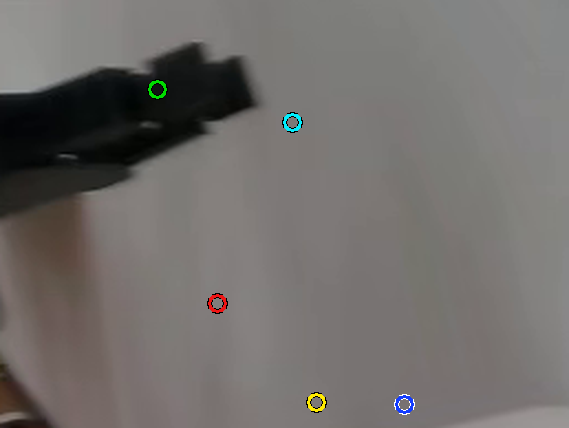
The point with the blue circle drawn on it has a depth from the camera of 1.00 metres.
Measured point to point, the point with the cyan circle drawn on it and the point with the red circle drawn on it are 0.32 metres apart.
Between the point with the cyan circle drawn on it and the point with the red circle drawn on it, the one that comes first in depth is the point with the cyan circle drawn on it.
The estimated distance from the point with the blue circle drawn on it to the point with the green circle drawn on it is 0.58 metres.
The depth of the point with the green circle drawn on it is 0.47 metres.
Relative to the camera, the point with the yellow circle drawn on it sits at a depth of 1.17 metres.
